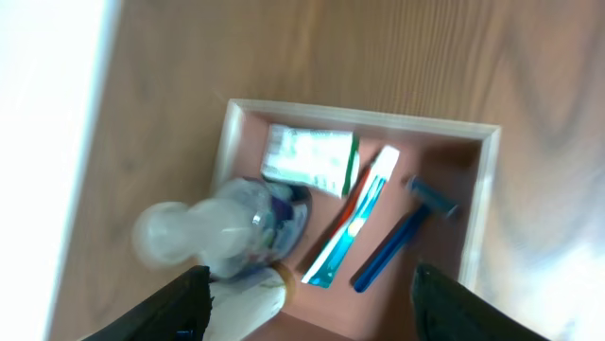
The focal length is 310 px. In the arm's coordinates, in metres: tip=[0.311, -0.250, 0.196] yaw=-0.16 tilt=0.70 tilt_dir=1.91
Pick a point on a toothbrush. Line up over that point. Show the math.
Toothbrush: at (352, 230)
Where the gripper would land: (385, 238)
Gap right in the image ~ -0.028 m
Gap up in the image ~ 0.007 m
Image right, in the arm's axes = (cos(yaw), sin(yaw)) = (cos(-0.16), sin(-0.16)) = (0.987, -0.159)
Image up, in the arm's axes = (-sin(yaw), cos(yaw)) = (0.159, 0.987)
Move = gap right * image right + gap up * image up = -0.028 * (0.987, -0.159) + 0.007 * (0.159, 0.987) = (-0.027, 0.011) m
Goal = tip + move = (0.311, -0.250) + (-0.027, 0.011) = (0.284, -0.239) m
Distance to move = sqrt((-0.027)**2 + 0.011**2) = 0.029 m
Already lined up (within 0.02 m)? 0.029 >= 0.02, so no
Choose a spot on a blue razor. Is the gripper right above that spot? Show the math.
Blue razor: at (402, 241)
Where the gripper would land: (385, 238)
Gap right in the image ~ 0.015 m
Gap up in the image ~ -0.002 m
Image right, in the arm's axes = (cos(yaw), sin(yaw)) = (cos(-0.16), sin(-0.16)) = (0.987, -0.159)
Image up, in the arm's axes = (-sin(yaw), cos(yaw)) = (0.159, 0.987)
Move = gap right * image right + gap up * image up = 0.015 * (0.987, -0.159) + (-0.002) * (0.159, 0.987) = (0.014, -0.004) m
Goal = tip + move = (0.311, -0.250) + (0.014, -0.004) = (0.325, -0.254) m
Distance to move = sqrt(0.014**2 + (-0.004)**2) = 0.015 m
Lined up (within 0.02 m)? 0.015 < 0.02, so yes
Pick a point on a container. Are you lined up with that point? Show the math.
Container: at (484, 205)
Where the gripper would land: (385, 238)
Gap right in the image ~ 0.070 m
Gap up in the image ~ 0.027 m
Image right, in the arm's axes = (cos(yaw), sin(yaw)) = (cos(-0.16), sin(-0.16)) = (0.987, -0.159)
Image up, in the arm's axes = (-sin(yaw), cos(yaw)) = (0.159, 0.987)
Move = gap right * image right + gap up * image up = 0.070 * (0.987, -0.159) + 0.027 * (0.159, 0.987) = (0.073, 0.016) m
Goal = tip + move = (0.311, -0.250) + (0.073, 0.016) = (0.384, -0.234) m
Distance to move = sqrt(0.073**2 + 0.016**2) = 0.075 m
Lined up (within 0.02 m)? 0.075 >= 0.02, so no
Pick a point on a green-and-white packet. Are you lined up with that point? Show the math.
Green-and-white packet: at (310, 158)
Where the gripper would land: (385, 238)
Gap right in the image ~ -0.064 m
Gap up in the image ~ 0.074 m
Image right, in the arm's axes = (cos(yaw), sin(yaw)) = (cos(-0.16), sin(-0.16)) = (0.987, -0.159)
Image up, in the arm's axes = (-sin(yaw), cos(yaw)) = (0.159, 0.987)
Move = gap right * image right + gap up * image up = -0.064 * (0.987, -0.159) + 0.074 * (0.159, 0.987) = (-0.051, 0.083) m
Goal = tip + move = (0.311, -0.250) + (-0.051, 0.083) = (0.260, -0.167) m
Distance to move = sqrt((-0.051)**2 + 0.083**2) = 0.097 m
Lined up (within 0.02 m)? 0.097 >= 0.02, so no
